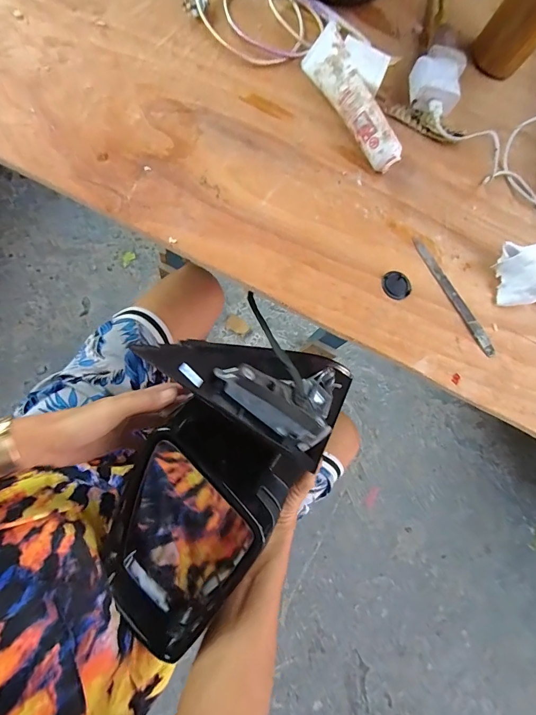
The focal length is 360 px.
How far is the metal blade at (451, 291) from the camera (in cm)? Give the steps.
Edge pixels: (414, 238), (492, 355)
Real span ~ 15.1 cm
Span in pixels = sqrt((492 - 414)**2 + (355 - 238)**2) = 141 px
Depth = focal length * real span / span in pixels = 360 * 15.1 / 141 = 38.6 cm
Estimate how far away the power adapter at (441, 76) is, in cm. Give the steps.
Edge pixels: (443, 45), (443, 116)
Real span ~ 8.5 cm
Span in pixels = 116 - 45 = 71 px
Depth = focal length * real span / span in pixels = 360 * 8.5 / 71 = 43.1 cm
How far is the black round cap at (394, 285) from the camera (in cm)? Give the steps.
Edge pixels: (381, 285), (411, 285)
Real span ~ 3.1 cm
Span in pixels = 411 - 381 = 30 px
Depth = focal length * real span / span in pixels = 360 * 3.1 / 30 = 37.2 cm
